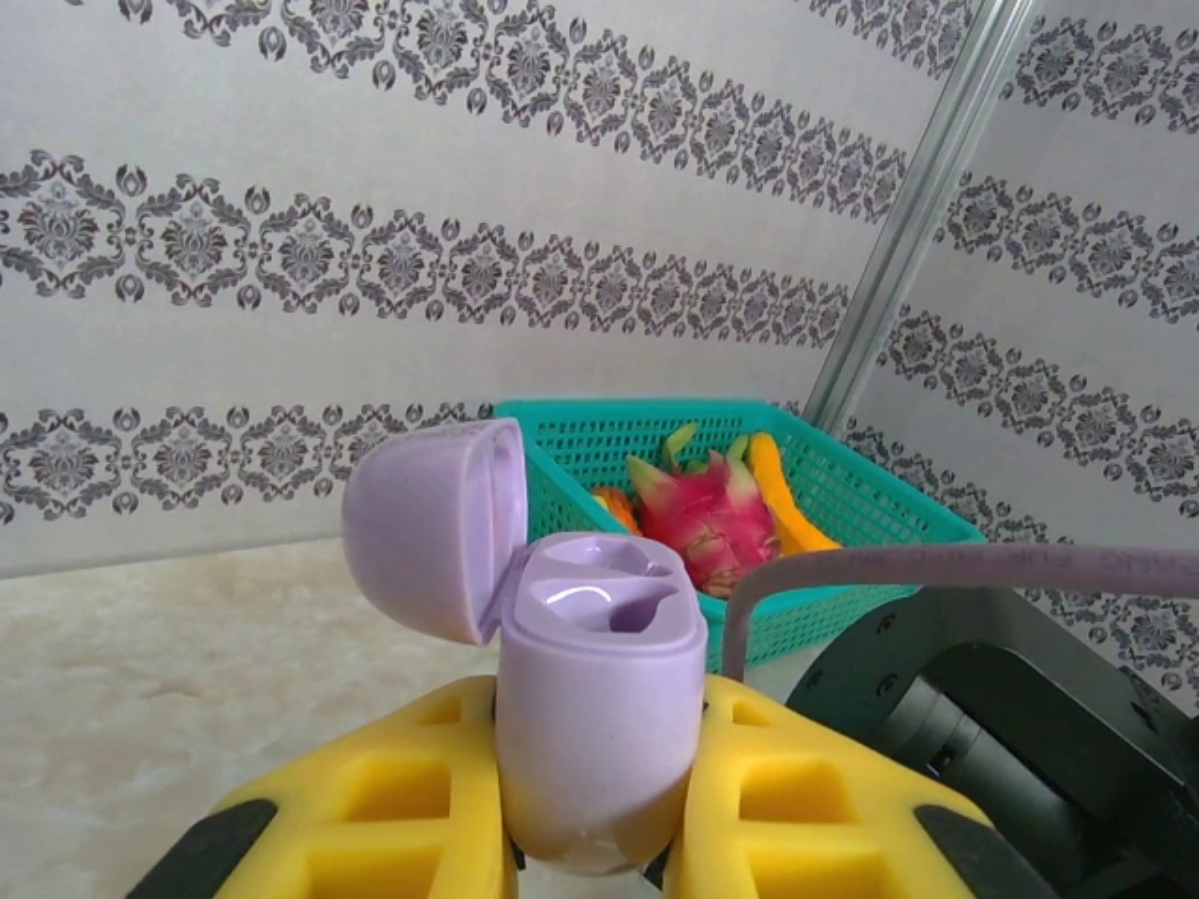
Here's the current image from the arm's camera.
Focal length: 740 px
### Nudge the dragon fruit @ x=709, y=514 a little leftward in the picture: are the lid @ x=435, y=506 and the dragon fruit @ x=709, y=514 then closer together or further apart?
closer together

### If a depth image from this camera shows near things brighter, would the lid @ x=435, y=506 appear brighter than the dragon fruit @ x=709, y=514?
yes

